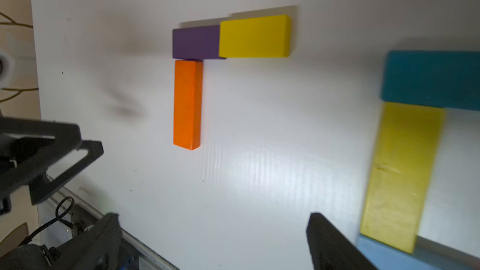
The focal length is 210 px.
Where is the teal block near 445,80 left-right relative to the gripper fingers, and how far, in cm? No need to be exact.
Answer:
For the teal block near 445,80: 13 centimetres right.
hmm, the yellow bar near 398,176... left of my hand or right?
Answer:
That's right.
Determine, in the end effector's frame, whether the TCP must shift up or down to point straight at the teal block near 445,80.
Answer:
Move up.
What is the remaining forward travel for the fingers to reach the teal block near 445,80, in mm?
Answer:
54 millimetres.
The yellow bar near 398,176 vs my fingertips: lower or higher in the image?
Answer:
The yellow bar near 398,176 is higher in the image.
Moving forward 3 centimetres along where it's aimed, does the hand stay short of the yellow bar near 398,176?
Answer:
yes
